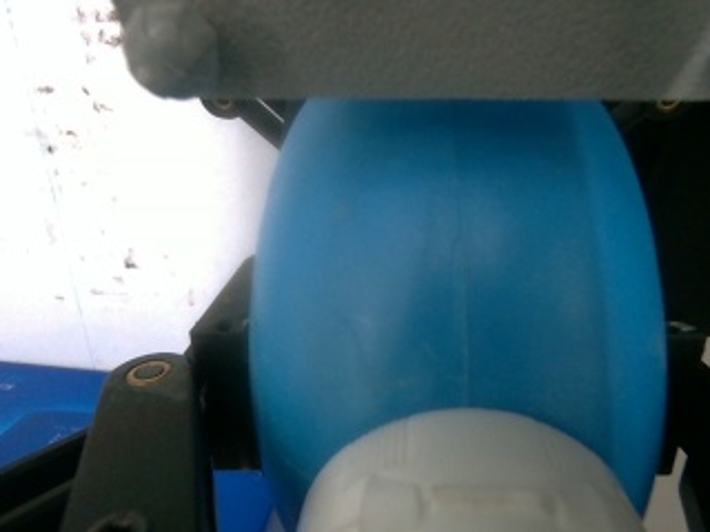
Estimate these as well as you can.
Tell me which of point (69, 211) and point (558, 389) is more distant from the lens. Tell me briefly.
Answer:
Point (69, 211).
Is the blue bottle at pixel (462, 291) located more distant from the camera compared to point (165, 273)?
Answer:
nope
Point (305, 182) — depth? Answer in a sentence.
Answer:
I'd say 7.1 cm.
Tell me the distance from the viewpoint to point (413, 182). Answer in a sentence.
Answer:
It's 6.4 cm away.
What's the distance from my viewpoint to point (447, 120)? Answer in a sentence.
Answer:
The camera is 6.6 cm from point (447, 120).
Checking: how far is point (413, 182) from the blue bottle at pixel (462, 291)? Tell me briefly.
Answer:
Close to 1.6 cm.
